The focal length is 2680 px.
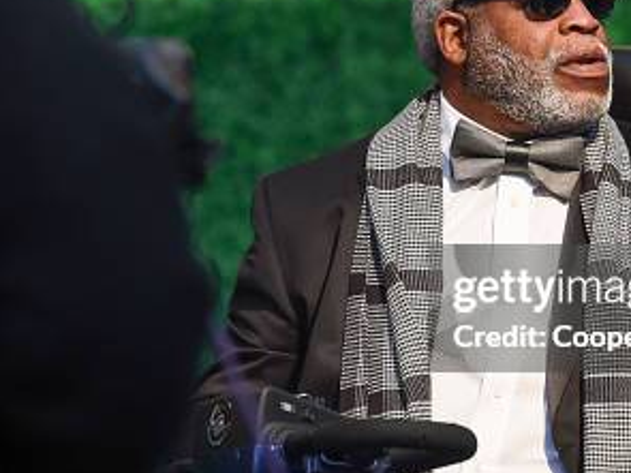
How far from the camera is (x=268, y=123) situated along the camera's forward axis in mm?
7037

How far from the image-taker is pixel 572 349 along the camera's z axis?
14.1ft

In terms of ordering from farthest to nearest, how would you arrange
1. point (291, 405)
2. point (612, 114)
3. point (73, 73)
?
1. point (612, 114)
2. point (291, 405)
3. point (73, 73)

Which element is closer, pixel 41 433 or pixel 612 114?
pixel 41 433

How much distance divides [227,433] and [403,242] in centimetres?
65

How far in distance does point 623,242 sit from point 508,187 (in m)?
0.26

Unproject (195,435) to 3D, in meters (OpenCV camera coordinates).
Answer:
(-0.18, 0.31, 4.12)

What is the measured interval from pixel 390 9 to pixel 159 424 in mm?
4949

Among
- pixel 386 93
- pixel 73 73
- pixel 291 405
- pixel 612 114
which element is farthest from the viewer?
pixel 386 93

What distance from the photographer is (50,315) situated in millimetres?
2377

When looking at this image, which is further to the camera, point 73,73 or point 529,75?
point 529,75

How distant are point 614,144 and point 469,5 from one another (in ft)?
1.25

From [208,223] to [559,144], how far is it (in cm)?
238

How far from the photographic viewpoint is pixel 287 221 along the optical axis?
452 cm

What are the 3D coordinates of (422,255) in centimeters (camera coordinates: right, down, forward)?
(18, 3, 441)

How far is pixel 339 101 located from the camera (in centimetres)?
722

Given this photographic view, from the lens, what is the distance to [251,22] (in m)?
7.00

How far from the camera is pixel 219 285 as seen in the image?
6.17 meters

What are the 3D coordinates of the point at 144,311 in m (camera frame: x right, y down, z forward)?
(-0.16, 0.07, 2.43)

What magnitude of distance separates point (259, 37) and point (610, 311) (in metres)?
2.87

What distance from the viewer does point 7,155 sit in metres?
2.36

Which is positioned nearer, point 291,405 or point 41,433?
point 41,433

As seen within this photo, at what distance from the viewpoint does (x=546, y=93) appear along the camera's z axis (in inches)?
179
